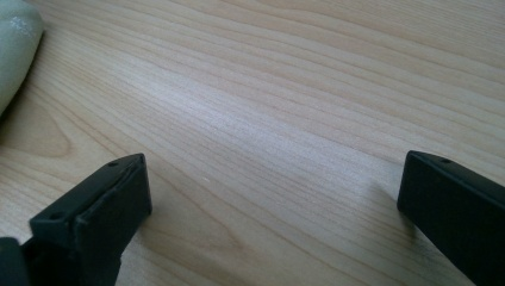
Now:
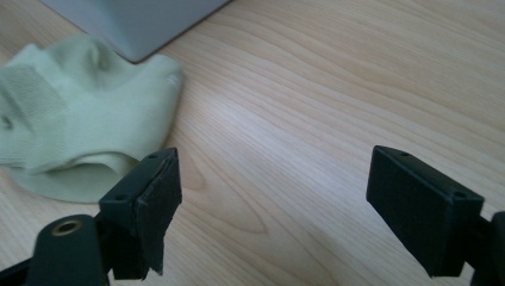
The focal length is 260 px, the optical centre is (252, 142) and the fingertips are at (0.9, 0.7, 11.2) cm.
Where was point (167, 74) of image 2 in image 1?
[5, 15]
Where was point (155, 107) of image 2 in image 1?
out of view
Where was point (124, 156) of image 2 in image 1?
out of view
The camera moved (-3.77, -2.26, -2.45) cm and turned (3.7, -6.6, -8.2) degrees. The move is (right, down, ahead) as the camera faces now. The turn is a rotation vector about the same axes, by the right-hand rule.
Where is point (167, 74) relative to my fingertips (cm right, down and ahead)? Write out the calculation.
In image 1: (5, 15)
Lens distortion: small
Without the rotation = (5, 15) rotated by (-3.7, 6.6, 8.2) degrees = (79, 18)
Parallax in x = 79 - 167 = -88 px
Pixels from centre = 79 - 252 = -173 px
Depth = (focal length × move right - pixels from centre × move ahead) / parallax = (260 × (-3.77) - (-173) × (-2.45)) / (-88) = (-980.2 - 423.85) / (-88) = -1404.05 / (-88) = 16.0 cm
Right of the camera = (x - centre x) × depth / focal length = (167 - 252) × 16.0 / 260 = -5.2 cm
Down from the camera = (y - centre y) × depth / focal length = (74 - 142) × 16.0 / 260 = -4.2 cm
From the fingertips = (right, down, depth) - fingertips = (-5.2, -4.2, 16.0) - (0.9, 0.7, 11.2) = (-6.1, -4.9, 4.8) cm
Between the fingers? no
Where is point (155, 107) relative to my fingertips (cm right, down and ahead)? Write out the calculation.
In image 1: out of view, so can't triangulate
Estimated depth ≈ 14.6 cm
Right of the camera = (x - centre x) × depth / focal length = (155 - 252) × 14.6 / 260 = -5.4 cm
Down from the camera = (y - centre y) × depth / focal length = (107 - 142) × 14.6 / 260 = -2.0 cm
From the fingertips = (right, down, depth) - fingertips = (-5.4, -2.0, 14.6) - (0.9, 0.7, 11.2) = (-6.3, -2.7, 3.4) cm
Between the fingers? no
